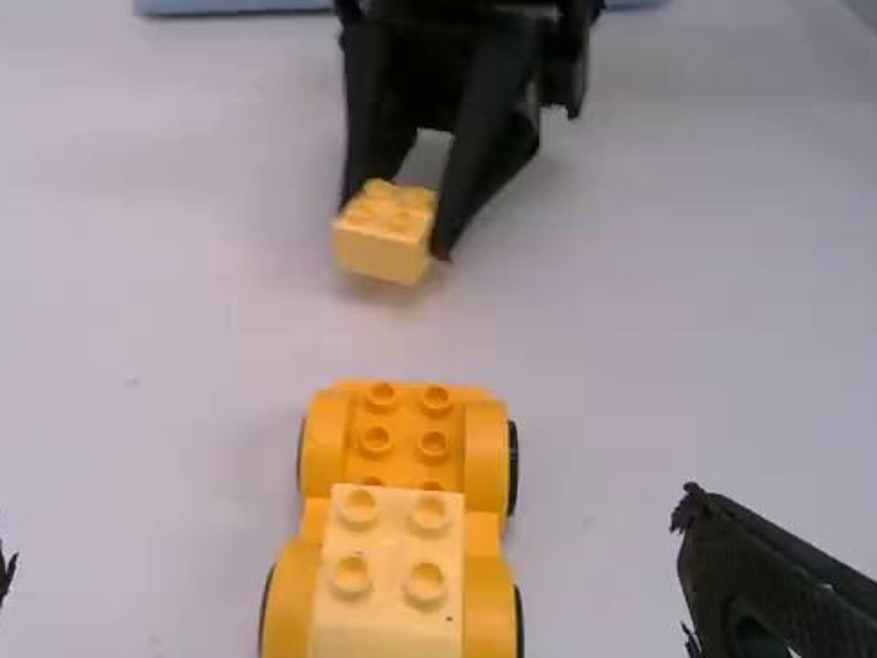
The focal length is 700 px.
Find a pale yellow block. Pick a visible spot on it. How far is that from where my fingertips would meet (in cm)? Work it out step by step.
Where the fingertips would meet: at (342, 536), depth ≈ 9.5 cm
Pale yellow block: at (385, 644), depth ≈ 14.5 cm
Ahead = object depth - fingertip depth = 14.5 - 9.5 = 5.0 cm
Right of the fingertips ≈ 0.9 cm
Down from the fingertips ≈ 4.1 cm
Distance = √(ahead² + right² + down²) = √(5.0² + 0.9² + 4.1²) = 6.5 cm
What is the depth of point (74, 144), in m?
0.381
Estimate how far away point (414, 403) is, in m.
0.210
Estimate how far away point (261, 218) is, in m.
0.319
